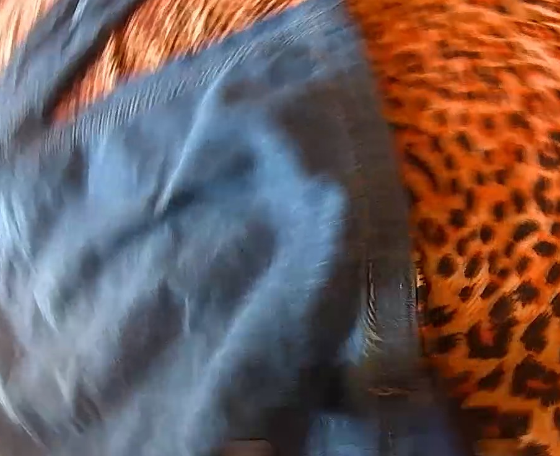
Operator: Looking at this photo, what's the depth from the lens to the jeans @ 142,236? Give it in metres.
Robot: 0.160 m
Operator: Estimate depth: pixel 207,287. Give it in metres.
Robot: 0.140 m
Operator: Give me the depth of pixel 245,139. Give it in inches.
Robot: 5.8 in
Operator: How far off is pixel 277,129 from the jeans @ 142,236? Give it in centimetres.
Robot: 7.3 cm
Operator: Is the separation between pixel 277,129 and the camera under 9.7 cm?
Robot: no
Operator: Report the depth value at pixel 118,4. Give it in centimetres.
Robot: 25.3 cm
